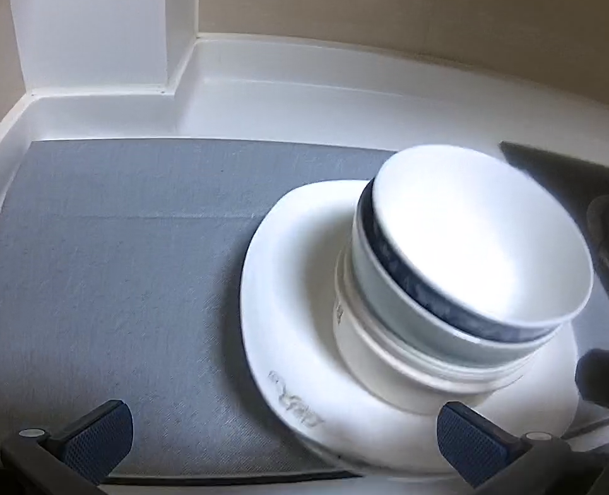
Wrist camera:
the white worktop located at (302, 79)/the grey mat located at (125, 274) farther from lens: the white worktop
pixel (64, 97) camera depth: 40 cm
measured depth of pixel (494, 368): 19 cm
lens-to-pixel (107, 56) distance: 38 cm
pixel (238, 463) camera depth: 23 cm
dist the grey mat located at (125, 274) to the white worktop located at (302, 79): 35 cm
distance camera to pixel (23, 300): 28 cm
